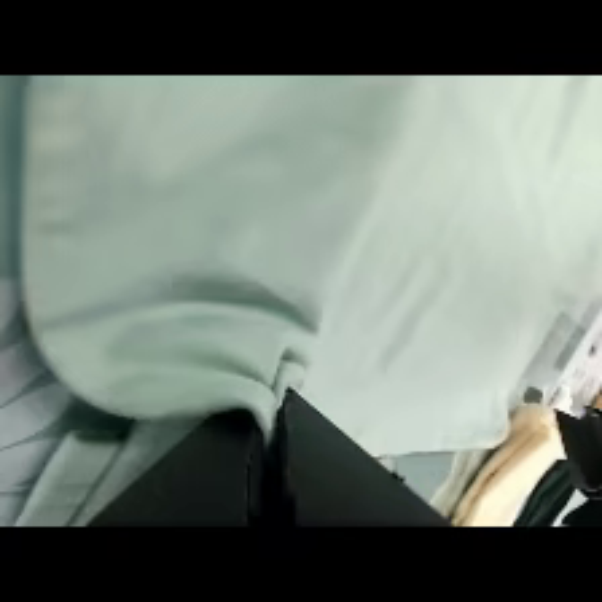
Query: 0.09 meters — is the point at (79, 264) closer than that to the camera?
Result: Nope
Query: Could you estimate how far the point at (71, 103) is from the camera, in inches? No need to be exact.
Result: Roughly 5 inches
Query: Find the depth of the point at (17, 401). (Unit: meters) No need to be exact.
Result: Roughly 0.16 meters
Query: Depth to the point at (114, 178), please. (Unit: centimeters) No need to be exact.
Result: Roughly 15 centimeters
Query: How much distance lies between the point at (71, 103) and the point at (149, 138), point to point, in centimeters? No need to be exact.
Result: Roughly 2 centimeters
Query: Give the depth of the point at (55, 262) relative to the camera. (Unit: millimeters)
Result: Roughly 153 millimeters
